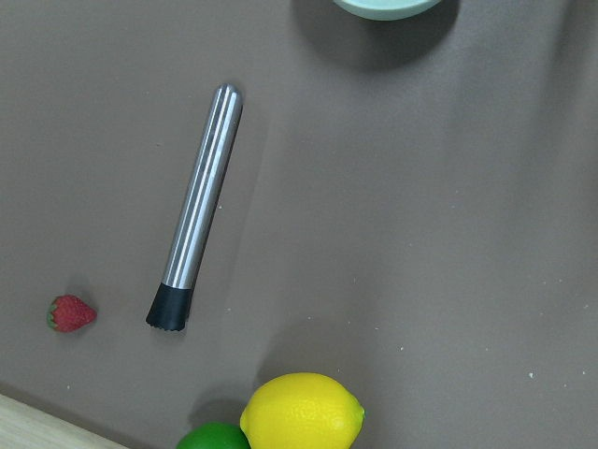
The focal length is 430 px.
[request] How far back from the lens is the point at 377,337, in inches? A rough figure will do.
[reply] 14 inches
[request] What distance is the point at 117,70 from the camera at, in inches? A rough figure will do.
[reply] 15 inches
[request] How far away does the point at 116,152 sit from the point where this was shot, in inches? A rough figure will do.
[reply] 15 inches
